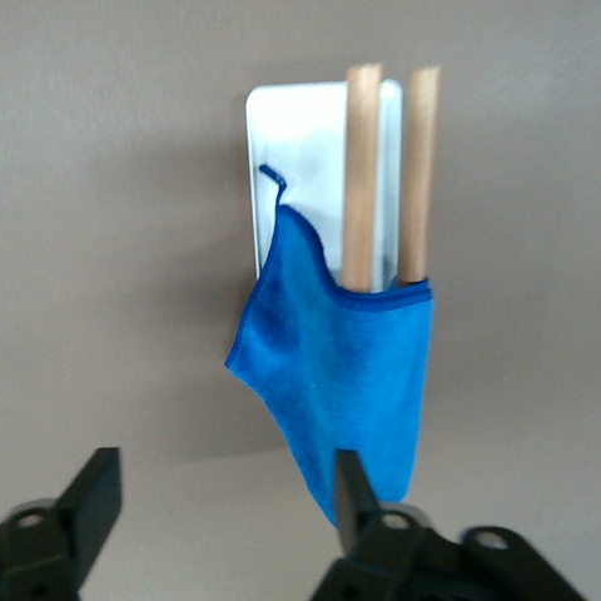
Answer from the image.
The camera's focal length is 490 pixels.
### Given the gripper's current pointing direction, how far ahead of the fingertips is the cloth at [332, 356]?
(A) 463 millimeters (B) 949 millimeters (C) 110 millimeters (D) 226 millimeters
C

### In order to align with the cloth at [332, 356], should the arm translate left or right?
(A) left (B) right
B

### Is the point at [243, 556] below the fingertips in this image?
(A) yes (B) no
A

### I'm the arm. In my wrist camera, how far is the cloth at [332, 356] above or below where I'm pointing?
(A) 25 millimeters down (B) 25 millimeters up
B

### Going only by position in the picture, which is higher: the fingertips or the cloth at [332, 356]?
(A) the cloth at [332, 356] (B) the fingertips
A

